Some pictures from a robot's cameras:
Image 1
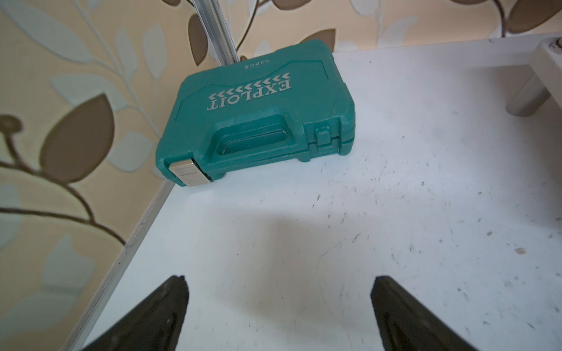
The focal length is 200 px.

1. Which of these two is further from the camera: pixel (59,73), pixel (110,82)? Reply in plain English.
pixel (110,82)
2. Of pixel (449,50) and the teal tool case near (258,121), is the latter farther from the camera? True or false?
false
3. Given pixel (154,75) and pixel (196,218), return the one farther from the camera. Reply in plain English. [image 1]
Pixel (154,75), I'd say.
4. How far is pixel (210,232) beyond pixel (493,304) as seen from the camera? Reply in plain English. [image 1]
Something like 3.2 inches.
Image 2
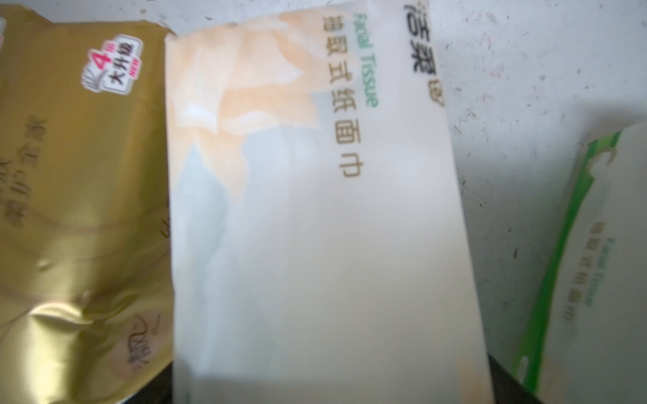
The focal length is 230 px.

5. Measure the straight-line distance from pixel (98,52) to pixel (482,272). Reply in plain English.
About 8.7 inches, straight-line.
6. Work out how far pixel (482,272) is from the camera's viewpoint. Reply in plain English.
I'd say 5.2 inches.
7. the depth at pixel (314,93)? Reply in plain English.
Around 2.4 inches.
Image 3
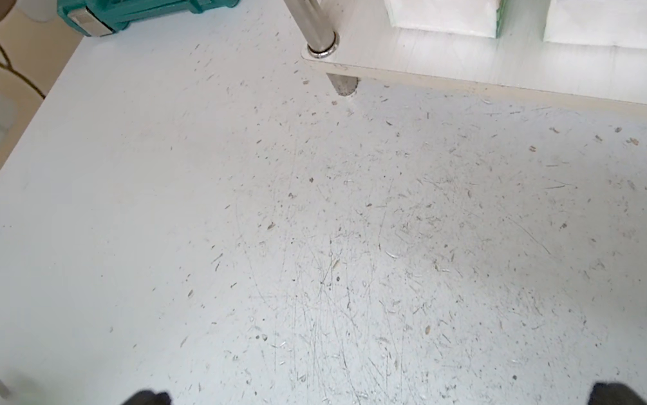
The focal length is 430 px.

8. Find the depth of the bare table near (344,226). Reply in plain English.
About 15.6 inches from the camera.
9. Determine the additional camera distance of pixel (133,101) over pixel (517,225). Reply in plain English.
8.3 inches behind.
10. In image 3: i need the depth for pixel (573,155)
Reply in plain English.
It's about 13.4 inches away.
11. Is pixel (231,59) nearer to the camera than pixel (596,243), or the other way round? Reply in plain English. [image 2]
pixel (231,59)
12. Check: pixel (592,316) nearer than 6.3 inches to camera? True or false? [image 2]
true
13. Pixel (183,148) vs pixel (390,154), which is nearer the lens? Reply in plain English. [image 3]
Pretty sure it's pixel (390,154).
